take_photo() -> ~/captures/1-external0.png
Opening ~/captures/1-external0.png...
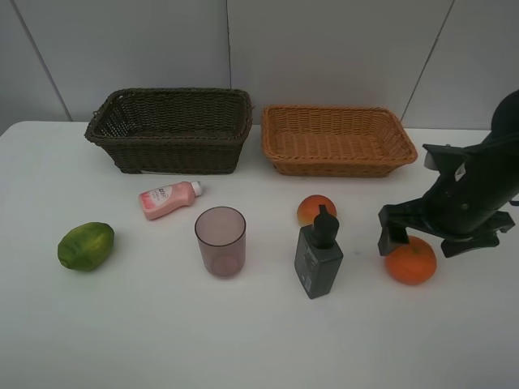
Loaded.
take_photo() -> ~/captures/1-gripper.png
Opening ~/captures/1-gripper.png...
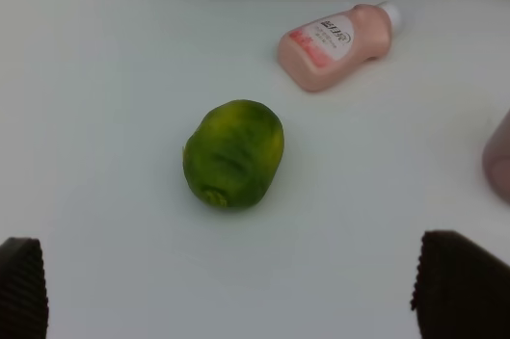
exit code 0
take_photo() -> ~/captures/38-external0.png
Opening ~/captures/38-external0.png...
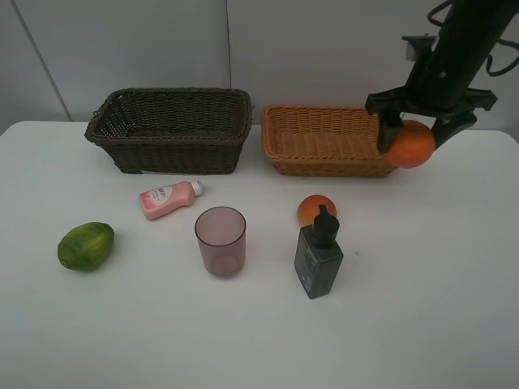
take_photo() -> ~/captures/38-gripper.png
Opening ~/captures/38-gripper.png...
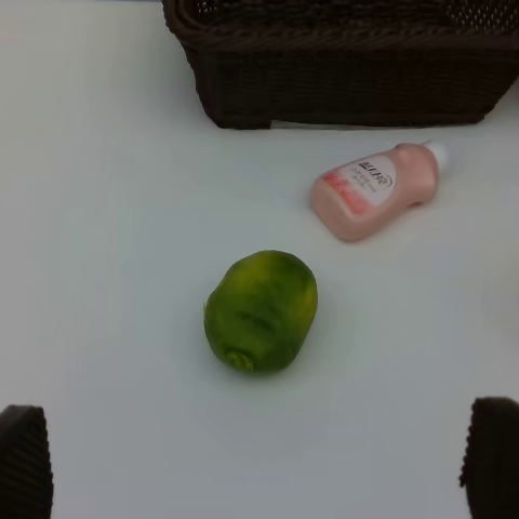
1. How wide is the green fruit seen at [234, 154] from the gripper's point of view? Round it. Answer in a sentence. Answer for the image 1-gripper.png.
From the image, the width of the green fruit seen at [234, 154] is estimated at 2 inches.
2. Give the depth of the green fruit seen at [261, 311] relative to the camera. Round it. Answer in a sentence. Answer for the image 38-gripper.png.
The depth of the green fruit seen at [261, 311] is 14 inches.
